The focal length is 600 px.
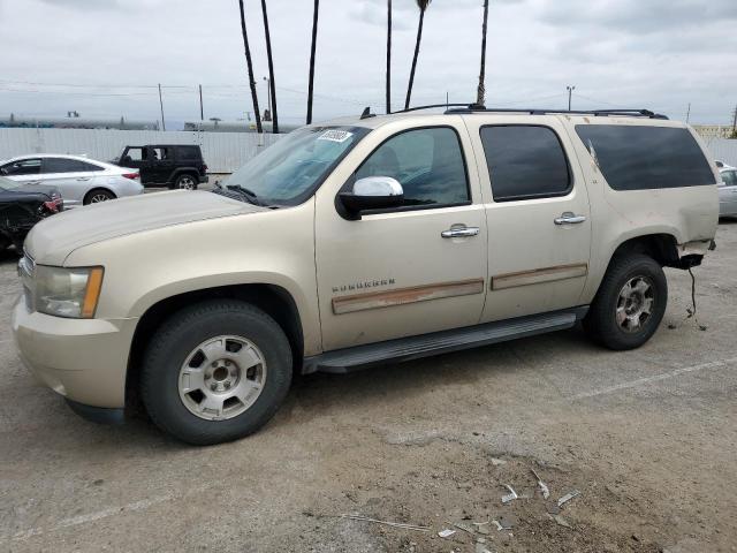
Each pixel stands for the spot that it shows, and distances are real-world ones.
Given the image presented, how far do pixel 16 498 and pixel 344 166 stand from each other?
241cm

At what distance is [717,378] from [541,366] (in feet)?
4.20

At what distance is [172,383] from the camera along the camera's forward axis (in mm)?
3148

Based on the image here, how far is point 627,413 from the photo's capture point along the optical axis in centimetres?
388

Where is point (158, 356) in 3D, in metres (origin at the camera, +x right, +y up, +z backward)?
(-1.07, -0.41, -3.09)

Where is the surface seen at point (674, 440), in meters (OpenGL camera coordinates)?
(1.79, -0.96, -3.53)

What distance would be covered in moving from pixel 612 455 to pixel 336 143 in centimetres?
245

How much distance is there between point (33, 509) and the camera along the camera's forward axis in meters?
2.80

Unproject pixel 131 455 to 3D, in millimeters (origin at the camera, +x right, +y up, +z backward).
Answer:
(-1294, -979, -3305)

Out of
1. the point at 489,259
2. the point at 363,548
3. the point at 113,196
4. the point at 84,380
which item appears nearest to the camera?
the point at 363,548

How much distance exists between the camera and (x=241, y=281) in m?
3.22

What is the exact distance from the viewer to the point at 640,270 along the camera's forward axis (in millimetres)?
4852

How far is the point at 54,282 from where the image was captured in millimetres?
3020

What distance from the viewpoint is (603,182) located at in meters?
4.55

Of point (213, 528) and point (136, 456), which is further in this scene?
point (136, 456)

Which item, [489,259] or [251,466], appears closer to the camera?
[251,466]

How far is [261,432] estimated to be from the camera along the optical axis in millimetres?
3545

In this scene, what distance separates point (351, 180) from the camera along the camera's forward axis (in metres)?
3.58

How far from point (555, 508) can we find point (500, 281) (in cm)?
163

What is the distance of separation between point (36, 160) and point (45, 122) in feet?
151

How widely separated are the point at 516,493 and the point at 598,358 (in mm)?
2226

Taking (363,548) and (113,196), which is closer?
(363,548)

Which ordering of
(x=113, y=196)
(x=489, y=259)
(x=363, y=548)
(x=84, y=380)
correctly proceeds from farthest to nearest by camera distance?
1. (x=113, y=196)
2. (x=489, y=259)
3. (x=84, y=380)
4. (x=363, y=548)
